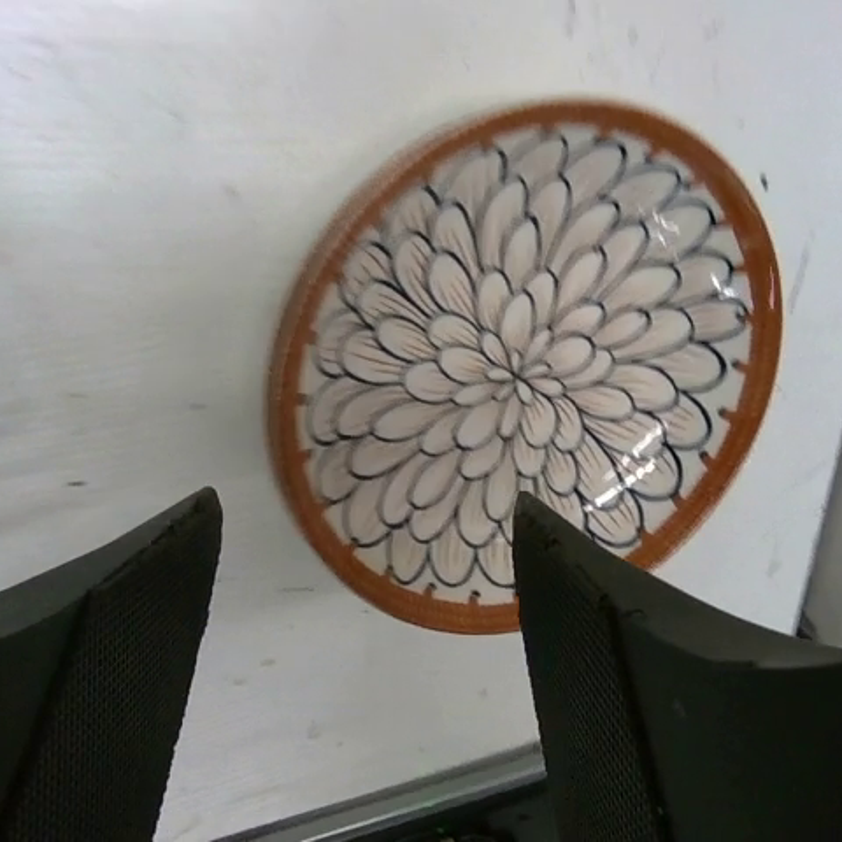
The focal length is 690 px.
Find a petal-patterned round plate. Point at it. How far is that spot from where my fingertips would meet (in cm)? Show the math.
Where the fingertips would meet: at (364, 508), depth ≈ 14.9 cm
Petal-patterned round plate: at (535, 311), depth ≈ 27.3 cm
Forward = object depth - fingertip depth = 27.3 - 14.9 = 12.4 cm
Right of the fingertips ≈ 6.3 cm
Down from the fingertips ≈ -6.4 cm
Straight-line distance = sqrt(forward^2 + right^2 + down^2) = sqrt(12.4^2 + 6.3^2 + (-6.4)^2) = 15.3 cm
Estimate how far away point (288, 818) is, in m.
0.36
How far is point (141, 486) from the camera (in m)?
0.27
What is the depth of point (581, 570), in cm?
9.9
